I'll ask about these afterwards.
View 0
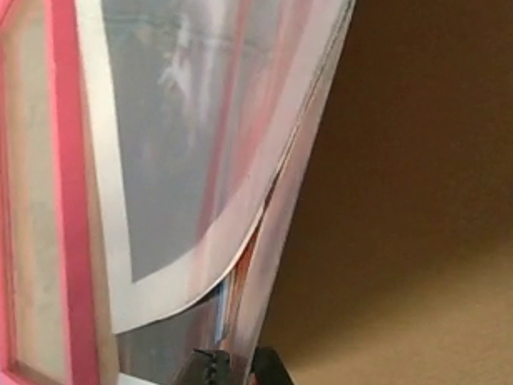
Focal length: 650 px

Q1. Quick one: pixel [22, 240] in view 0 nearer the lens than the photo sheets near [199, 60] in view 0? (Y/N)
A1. N

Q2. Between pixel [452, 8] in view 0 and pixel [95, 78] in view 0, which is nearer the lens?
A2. Pixel [452, 8] in view 0

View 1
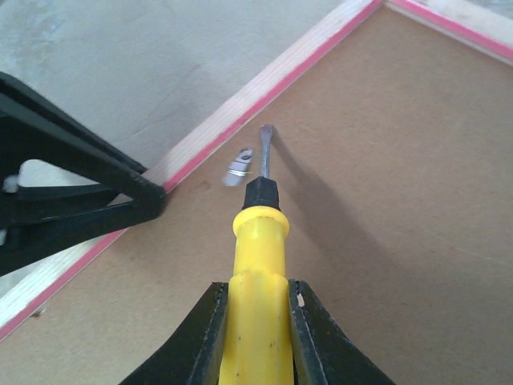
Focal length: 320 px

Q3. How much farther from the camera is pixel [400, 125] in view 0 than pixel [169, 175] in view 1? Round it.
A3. 4 cm

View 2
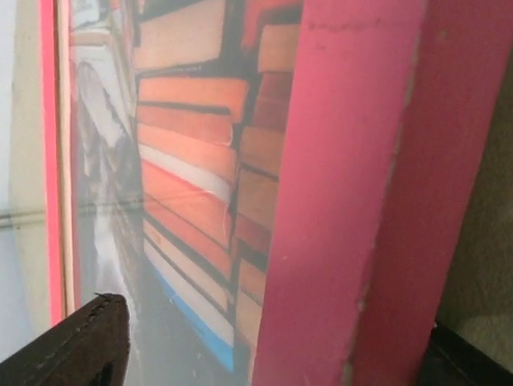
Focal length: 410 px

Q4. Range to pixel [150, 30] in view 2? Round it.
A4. 16 cm

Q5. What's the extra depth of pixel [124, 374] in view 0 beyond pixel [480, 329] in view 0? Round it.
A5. 25 cm

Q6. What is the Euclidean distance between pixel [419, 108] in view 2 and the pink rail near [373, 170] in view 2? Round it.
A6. 1 cm

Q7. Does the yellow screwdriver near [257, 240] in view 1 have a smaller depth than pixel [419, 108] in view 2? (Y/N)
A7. N

